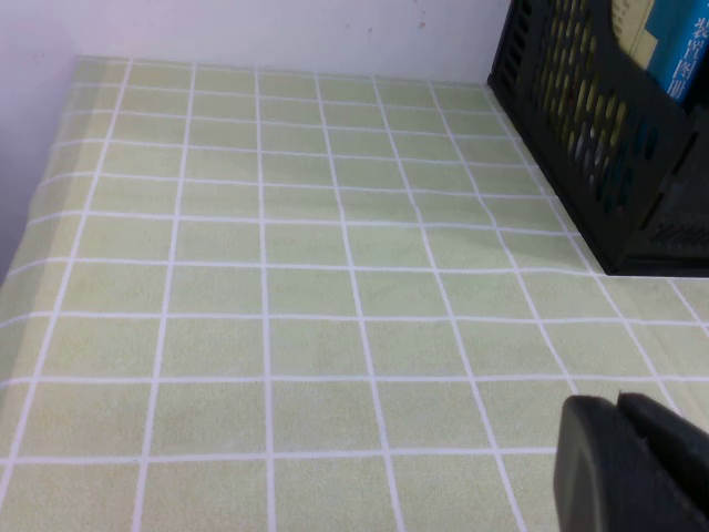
Which is nearer to the camera, would you say: point (328, 313) or point (109, 400)?

point (109, 400)

